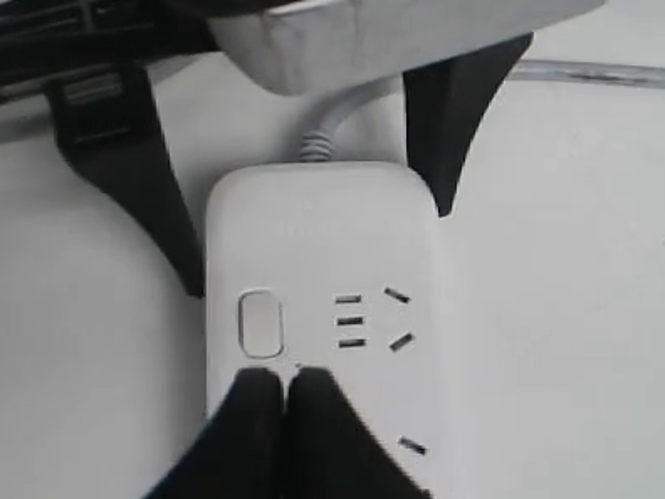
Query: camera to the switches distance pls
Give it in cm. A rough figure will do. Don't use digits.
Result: Twenty-three centimetres
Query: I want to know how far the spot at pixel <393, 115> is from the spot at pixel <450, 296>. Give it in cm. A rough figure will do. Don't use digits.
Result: Seven centimetres
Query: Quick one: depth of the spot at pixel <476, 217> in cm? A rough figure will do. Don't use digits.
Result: Twenty-eight centimetres
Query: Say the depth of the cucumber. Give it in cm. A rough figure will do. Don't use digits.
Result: Not in the image
